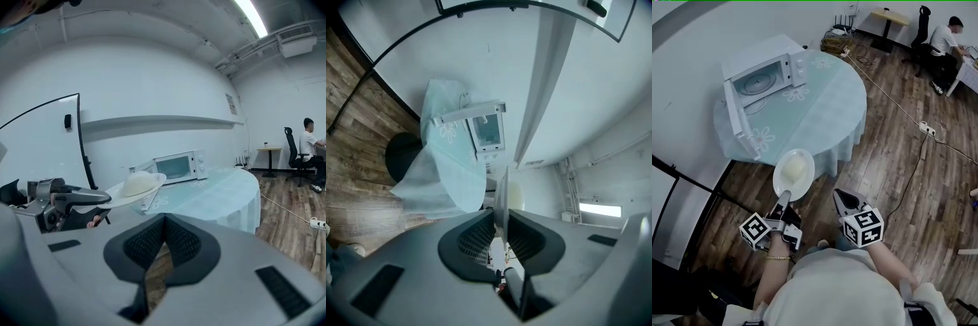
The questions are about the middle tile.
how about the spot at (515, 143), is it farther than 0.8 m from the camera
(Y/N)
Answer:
Y
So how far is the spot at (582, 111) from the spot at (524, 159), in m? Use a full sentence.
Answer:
Going straight from the spot at (582, 111) to the spot at (524, 159) covers 1.74 m.
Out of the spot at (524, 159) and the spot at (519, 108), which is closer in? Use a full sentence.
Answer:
For the spot at (524, 159) versus the spot at (519, 108), closer to the camera is the spot at (519, 108).
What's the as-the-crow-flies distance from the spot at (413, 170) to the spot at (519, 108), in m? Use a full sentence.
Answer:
Measured point to point, the spot at (413, 170) and the spot at (519, 108) are 1.14 m apart.
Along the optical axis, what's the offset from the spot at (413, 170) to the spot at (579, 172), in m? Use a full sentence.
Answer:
Compared with the spot at (413, 170), the spot at (579, 172) is farther from the lens by 1.92 m.
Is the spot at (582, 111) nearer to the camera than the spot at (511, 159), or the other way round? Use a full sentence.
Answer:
For the spot at (511, 159) versus the spot at (582, 111), closer to the camera is the spot at (582, 111).
